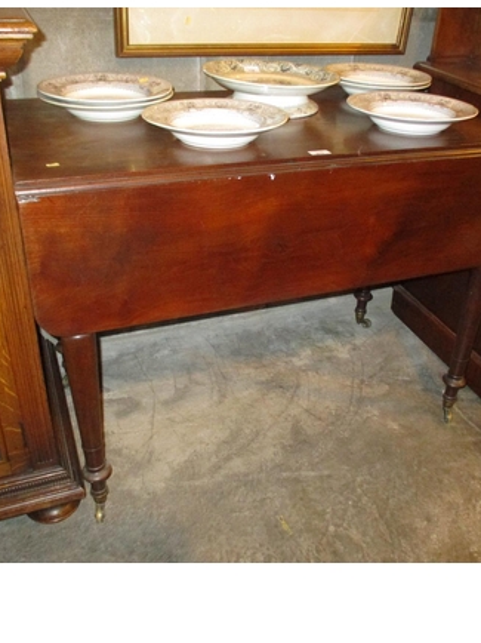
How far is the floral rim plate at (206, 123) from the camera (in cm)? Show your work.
Edge pixels: (141, 118), (288, 118)
Actual size: about 31.5 cm
Apparent size = 288 - 141 = 147 px
Focal length: about 580 px
Depth = focal length * actual size / apparent size = 580 * 31.5 / 147 = 124.3 cm
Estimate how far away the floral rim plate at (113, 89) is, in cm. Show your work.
Edge pixels: (36, 89), (173, 89)
Actual size: about 31.9 cm
Apparent size = 173 - 36 = 137 px
Depth = focal length * actual size / apparent size = 580 * 31.9 / 137 = 135.1 cm
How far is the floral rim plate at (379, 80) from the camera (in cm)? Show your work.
Edge pixels: (338, 78), (432, 79)
Actual size: about 25.9 cm
Apparent size = sqrt((432 - 338)^2 + (79 - 78)^2) = 94 px
Depth = focal length * actual size / apparent size = 580 * 25.9 / 94 = 159.8 cm
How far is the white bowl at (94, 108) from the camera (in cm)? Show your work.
Edge pixels: (37, 94), (169, 99)
Actual size: about 28.4 cm
Apparent size = sqrt((169 - 37)^2 + (99 - 94)^2) = 132 px
Depth = focal length * actual size / apparent size = 580 * 28.4 / 132 = 124.8 cm
